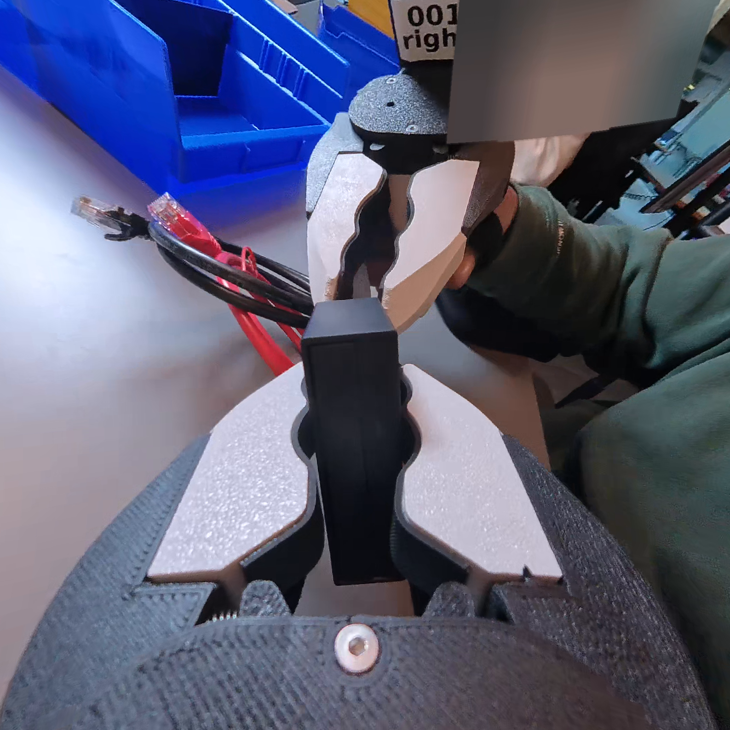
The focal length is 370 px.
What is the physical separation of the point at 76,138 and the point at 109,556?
36.3 cm

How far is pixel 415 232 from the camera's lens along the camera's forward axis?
0.159 meters

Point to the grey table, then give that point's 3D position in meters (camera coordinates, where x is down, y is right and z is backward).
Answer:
(37, 383), at (0.010, -0.160, -0.177)

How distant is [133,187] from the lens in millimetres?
294

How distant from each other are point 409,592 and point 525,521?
15.4 cm

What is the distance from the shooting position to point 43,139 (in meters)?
0.284

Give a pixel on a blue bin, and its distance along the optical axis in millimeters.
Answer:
[157, 96], 247 millimeters

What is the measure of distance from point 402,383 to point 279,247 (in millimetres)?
251

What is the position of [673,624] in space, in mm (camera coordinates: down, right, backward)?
(160, 189, -218)

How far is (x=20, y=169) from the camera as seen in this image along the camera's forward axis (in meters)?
0.256

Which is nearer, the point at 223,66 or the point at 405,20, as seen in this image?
the point at 405,20

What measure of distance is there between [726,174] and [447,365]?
86.0 cm

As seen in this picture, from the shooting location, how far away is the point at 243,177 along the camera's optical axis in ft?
1.107

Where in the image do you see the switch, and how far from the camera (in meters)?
[350,411], 0.096 meters

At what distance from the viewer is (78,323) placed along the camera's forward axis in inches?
8.11

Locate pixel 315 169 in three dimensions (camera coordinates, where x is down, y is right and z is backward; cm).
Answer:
(-9.3, -2.4, -18.7)

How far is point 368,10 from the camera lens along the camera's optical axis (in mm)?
1133

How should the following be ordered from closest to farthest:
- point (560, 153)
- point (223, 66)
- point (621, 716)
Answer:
1. point (621, 716)
2. point (223, 66)
3. point (560, 153)

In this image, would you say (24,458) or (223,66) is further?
(223,66)

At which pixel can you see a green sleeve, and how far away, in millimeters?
[587, 278], 341 millimeters

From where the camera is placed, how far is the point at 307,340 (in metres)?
0.092
